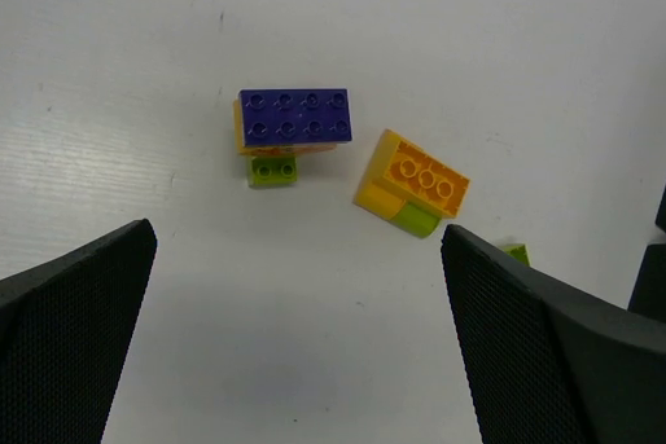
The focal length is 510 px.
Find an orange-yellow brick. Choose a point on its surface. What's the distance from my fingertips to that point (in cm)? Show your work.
Where the fingertips would meet: at (295, 232), depth ≈ 14.9 cm
Orange-yellow brick: at (402, 174), depth ≈ 35.2 cm
Ahead = object depth - fingertip depth = 35.2 - 14.9 = 20.3 cm
Right of the fingertips ≈ 6.6 cm
Down from the fingertips ≈ -1.6 cm
Straight-line distance = √(ahead² + right² + down²) = √(20.3² + 6.6² + (-1.6)²) = 21.4 cm
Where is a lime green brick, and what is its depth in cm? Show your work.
Location: (267, 171)
Opposite edges: (247, 172), (295, 170)
Size in the image = √((295 - 247)² + (172 - 170)²) = 48 px
Real size ≈ 3.3 cm
Distance from the camera = focal length × real size / size in the image = 510 × 3.3 / 48 = 35.1 cm
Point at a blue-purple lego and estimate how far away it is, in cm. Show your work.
Location: (284, 117)
Opposite edges: (243, 118), (349, 115)
Size in the image = √((349 - 243)² + (118 - 115)²) = 106 px
Real size ≈ 6.2 cm
Distance from the camera = focal length × real size / size in the image = 510 × 6.2 / 106 = 29.8 cm
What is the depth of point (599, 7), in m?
0.48
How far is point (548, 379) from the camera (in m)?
0.08
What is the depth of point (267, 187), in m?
0.36
